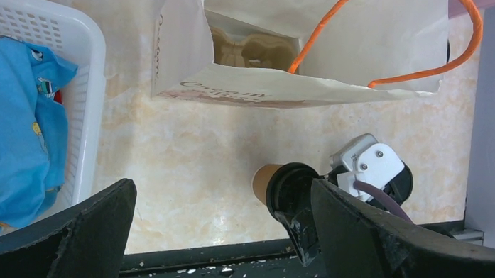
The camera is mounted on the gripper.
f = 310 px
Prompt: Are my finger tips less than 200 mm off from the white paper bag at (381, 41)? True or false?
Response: False.

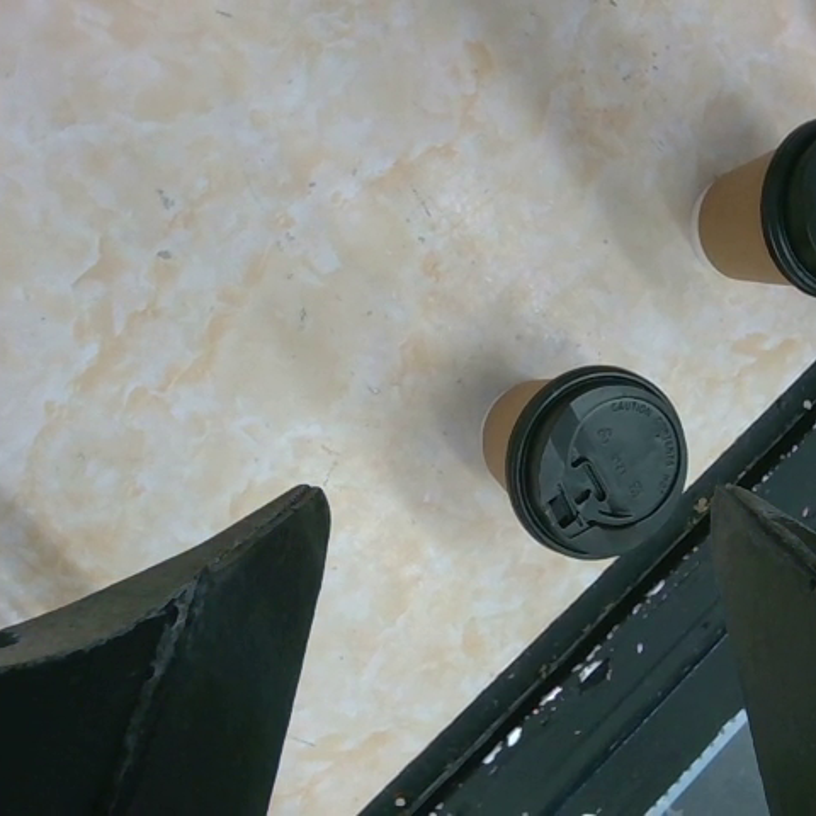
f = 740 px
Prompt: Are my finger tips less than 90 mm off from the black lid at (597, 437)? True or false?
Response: False.

